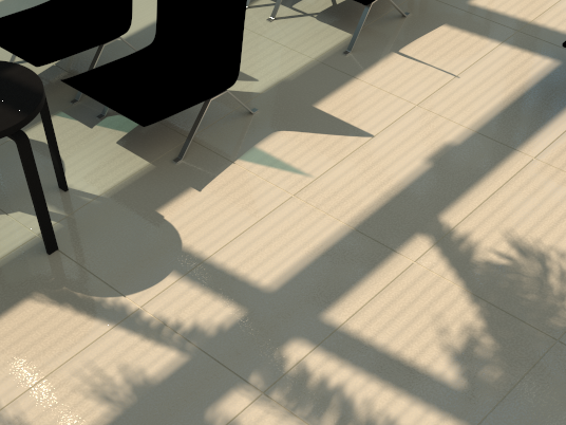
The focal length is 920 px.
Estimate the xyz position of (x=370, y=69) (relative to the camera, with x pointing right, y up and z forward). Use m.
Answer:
(0.56, 0.90, 6.09)

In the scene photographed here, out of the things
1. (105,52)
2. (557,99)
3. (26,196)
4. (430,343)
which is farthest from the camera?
(105,52)

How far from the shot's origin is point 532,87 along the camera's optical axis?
5.89 m

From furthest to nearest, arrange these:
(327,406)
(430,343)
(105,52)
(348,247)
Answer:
(105,52), (348,247), (430,343), (327,406)

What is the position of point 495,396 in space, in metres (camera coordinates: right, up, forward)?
(0.94, -0.81, 4.02)

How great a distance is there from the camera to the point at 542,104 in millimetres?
5744

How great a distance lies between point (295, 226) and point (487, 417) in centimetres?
152

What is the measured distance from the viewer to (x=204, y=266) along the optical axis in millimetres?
4702

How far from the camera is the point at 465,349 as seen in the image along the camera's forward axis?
4.24 meters

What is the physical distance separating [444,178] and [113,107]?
1.87 metres

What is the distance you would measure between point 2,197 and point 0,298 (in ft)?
2.68

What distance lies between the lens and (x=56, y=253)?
480 cm

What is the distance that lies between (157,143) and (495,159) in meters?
1.96

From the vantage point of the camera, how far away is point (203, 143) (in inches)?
217

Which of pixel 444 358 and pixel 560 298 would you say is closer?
pixel 444 358

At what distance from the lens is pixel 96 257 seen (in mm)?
4776

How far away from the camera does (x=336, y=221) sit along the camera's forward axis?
4953 mm

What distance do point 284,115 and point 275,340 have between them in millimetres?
1839

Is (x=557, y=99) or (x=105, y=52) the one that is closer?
(x=557, y=99)

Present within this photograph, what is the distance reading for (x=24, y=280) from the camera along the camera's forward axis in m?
4.65

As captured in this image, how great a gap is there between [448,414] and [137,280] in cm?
169

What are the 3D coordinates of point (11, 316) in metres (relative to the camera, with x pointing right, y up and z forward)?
(-1.33, -0.51, 4.46)

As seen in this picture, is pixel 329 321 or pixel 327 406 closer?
pixel 327 406
